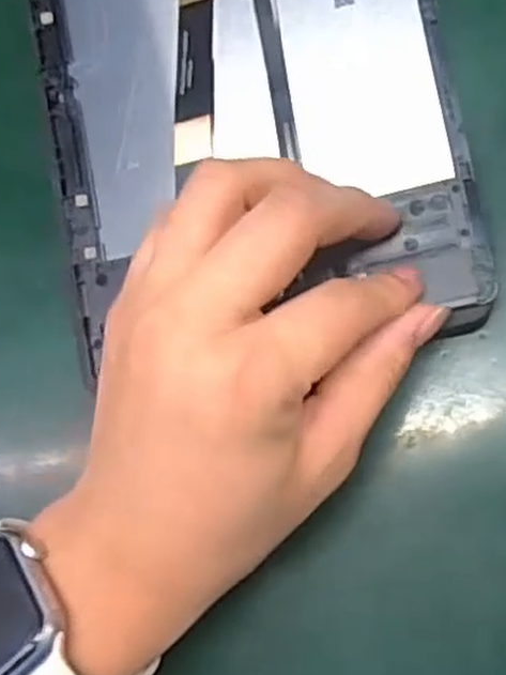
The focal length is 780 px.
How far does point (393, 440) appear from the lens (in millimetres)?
286

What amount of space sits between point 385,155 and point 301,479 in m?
0.119

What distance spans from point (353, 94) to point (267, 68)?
0.111 feet

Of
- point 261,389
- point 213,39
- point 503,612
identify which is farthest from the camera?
point 213,39

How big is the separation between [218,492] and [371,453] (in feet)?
0.283

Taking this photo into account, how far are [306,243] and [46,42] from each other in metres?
0.154

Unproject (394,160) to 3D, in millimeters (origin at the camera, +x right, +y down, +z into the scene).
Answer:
(50, -62, 274)

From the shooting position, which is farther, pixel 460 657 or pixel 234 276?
pixel 460 657

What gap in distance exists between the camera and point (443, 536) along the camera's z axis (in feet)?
0.919

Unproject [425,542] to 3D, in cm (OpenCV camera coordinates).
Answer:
(6.4, 7.7, 28.2)

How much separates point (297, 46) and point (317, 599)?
8.02 inches

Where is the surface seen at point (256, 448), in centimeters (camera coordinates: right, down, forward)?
(0.1, 3.1, 21.7)

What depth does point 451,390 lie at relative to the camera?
28.4 centimetres

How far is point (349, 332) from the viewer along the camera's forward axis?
23.1cm

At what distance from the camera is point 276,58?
0.294 meters

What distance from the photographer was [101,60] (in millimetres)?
324

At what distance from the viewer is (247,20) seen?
0.979 ft

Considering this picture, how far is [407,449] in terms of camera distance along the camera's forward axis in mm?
285

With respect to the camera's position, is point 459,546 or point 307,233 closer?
point 307,233

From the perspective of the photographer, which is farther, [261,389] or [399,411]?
[399,411]

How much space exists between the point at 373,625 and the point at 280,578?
39 millimetres

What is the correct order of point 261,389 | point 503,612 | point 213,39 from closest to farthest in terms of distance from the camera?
point 261,389, point 503,612, point 213,39

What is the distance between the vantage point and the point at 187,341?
8.54 inches
